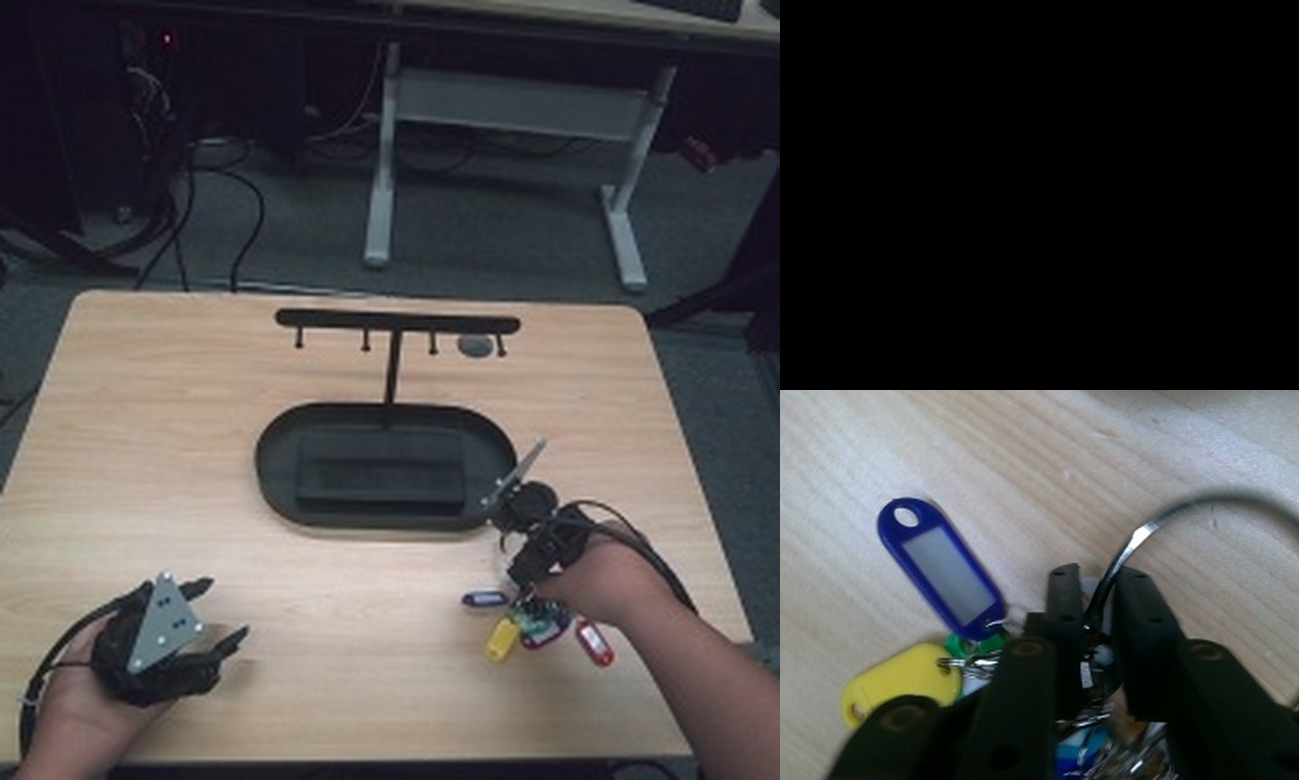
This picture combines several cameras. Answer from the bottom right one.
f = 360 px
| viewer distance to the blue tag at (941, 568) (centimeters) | 10 |
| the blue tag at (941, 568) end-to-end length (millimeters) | 48 |
